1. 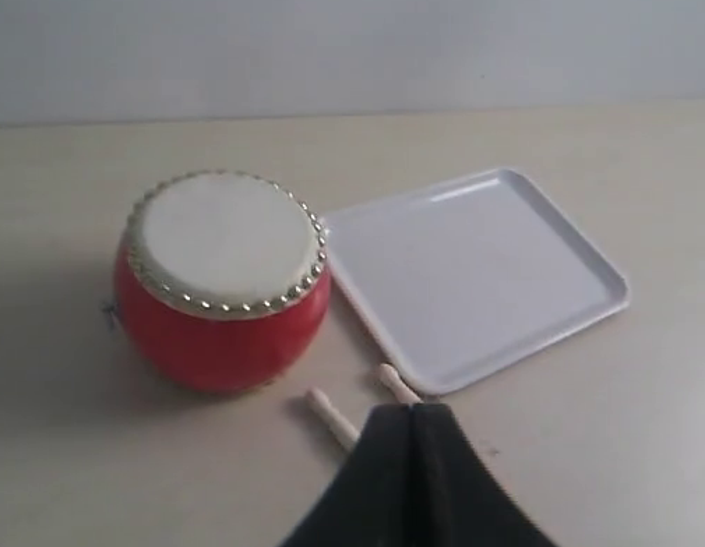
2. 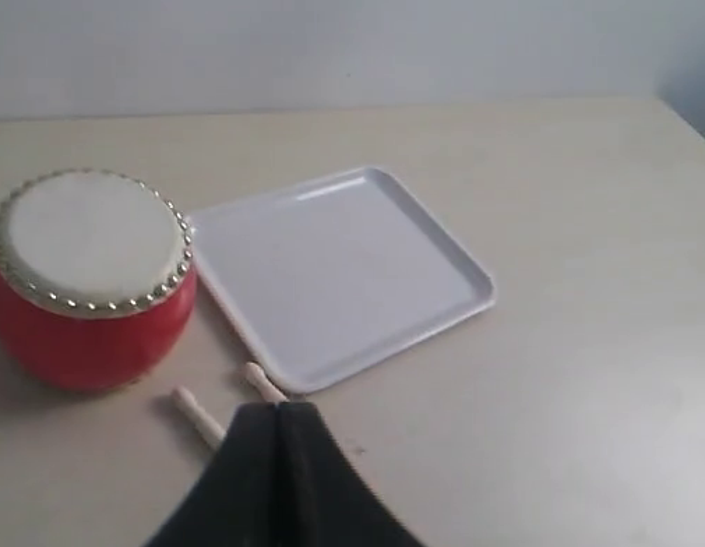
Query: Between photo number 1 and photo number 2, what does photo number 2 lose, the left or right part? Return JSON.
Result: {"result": "left"}
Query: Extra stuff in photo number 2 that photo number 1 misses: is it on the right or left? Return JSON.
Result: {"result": "right"}
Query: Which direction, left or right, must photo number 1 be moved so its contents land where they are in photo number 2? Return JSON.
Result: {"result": "left"}
